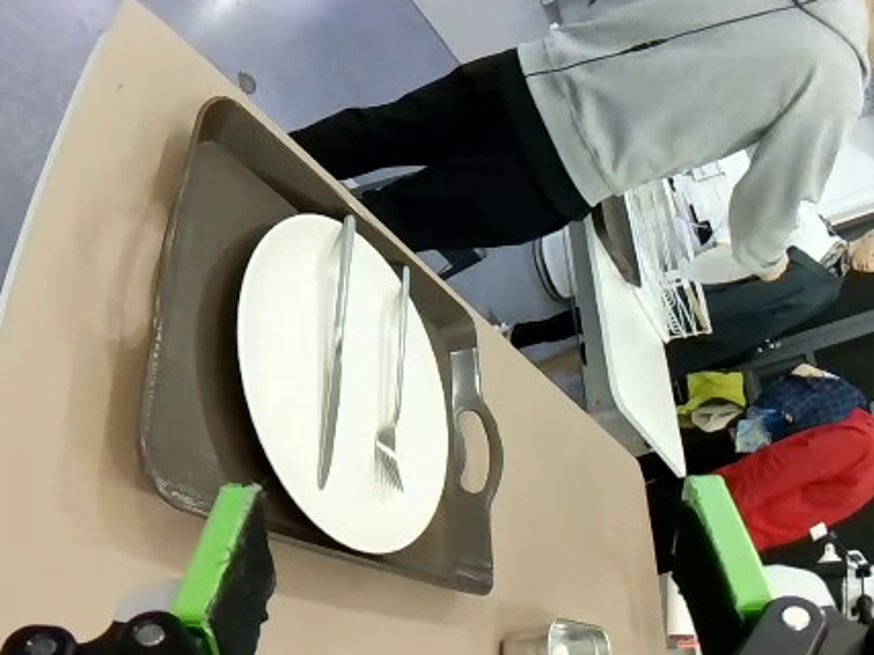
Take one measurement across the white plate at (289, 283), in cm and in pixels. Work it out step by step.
Actual size ≈ 25.0 cm
Opposite edges: (297, 218), (388, 552)
Size in pixels = √((388 − 297)² + (552 − 218)²) = 346 px
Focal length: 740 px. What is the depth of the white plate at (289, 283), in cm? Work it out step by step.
Distance = focal length × actual size / size in pixels = 740 × 25.0 / 346 = 53.5 cm
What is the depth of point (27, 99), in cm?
126.9
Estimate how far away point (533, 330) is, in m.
3.200
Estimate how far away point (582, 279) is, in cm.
151.1
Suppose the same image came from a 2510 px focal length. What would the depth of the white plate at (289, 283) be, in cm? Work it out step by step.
Distance = focal length × actual size / size in pixels = 2510 × 25.0 / 346 = 181.4 cm
